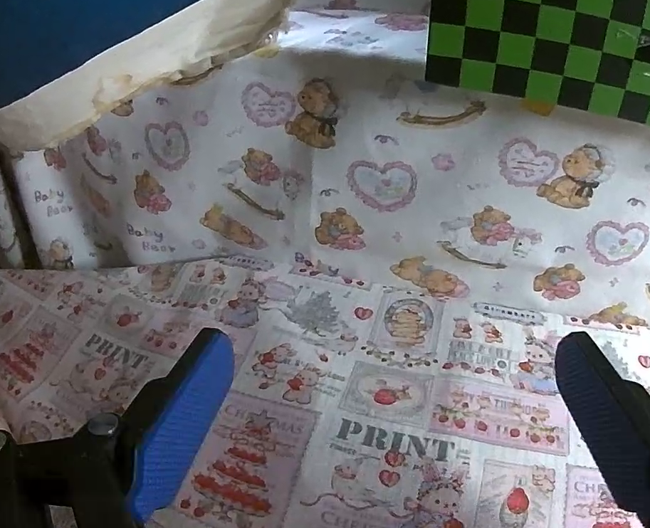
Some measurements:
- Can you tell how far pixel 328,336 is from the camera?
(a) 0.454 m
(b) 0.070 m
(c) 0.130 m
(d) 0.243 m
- (d)
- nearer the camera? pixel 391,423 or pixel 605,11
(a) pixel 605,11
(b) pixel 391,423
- (a)
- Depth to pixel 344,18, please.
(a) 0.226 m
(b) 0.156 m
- (a)
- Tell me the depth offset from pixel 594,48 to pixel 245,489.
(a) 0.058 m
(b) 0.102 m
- (a)
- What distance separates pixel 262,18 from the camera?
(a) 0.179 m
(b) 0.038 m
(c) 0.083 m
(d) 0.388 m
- (a)
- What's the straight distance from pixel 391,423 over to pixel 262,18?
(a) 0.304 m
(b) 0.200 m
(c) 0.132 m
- (b)
